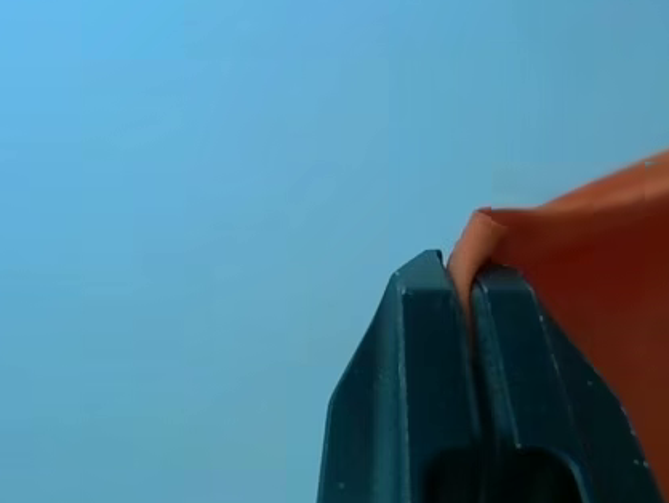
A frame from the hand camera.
Determine whether the point at (517, 417) is positioned at a distance of less than 0.035 metres from the camera.
Answer: No
How far is it from the point at (410, 277) over to the point at (546, 463)? (Unit: meters) Tell me briefly.
Answer: Around 0.029 metres.
Would you say the point at (463, 422) sits under 0.03 metres away from the camera?
Answer: No
Is the point at (360, 375) nearer than 0.04 metres to the camera or not?
Answer: No
From where this photo was taken, how far away is the point at (410, 277)? (Unit: meters) Tell me briefly.
Answer: Around 0.081 metres.
I'd like to know the distance between the point at (360, 375) and the point at (517, 417). (Unit: meters) Tell me briefly.
Answer: Around 0.018 metres, point to point.
I want to know how far the point at (484, 309) is from the camera. (Unit: meters) Tell me briefly.
Answer: Depth: 0.077 metres.
